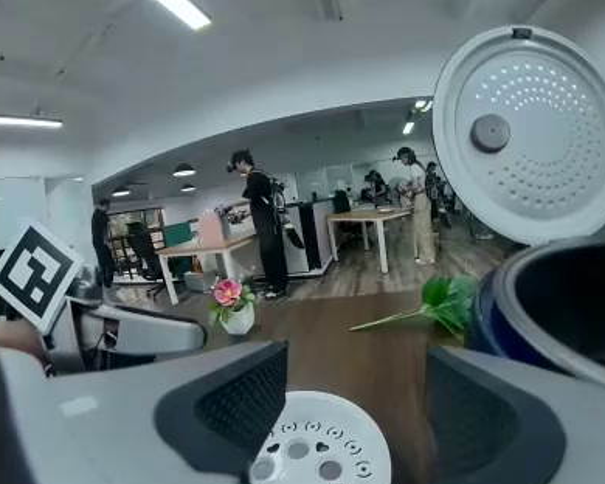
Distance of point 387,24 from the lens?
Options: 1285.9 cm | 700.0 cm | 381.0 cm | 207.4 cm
207.4 cm
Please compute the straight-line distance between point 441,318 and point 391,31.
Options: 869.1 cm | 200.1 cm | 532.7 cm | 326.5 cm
326.5 cm
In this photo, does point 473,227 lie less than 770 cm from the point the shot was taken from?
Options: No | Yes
Yes
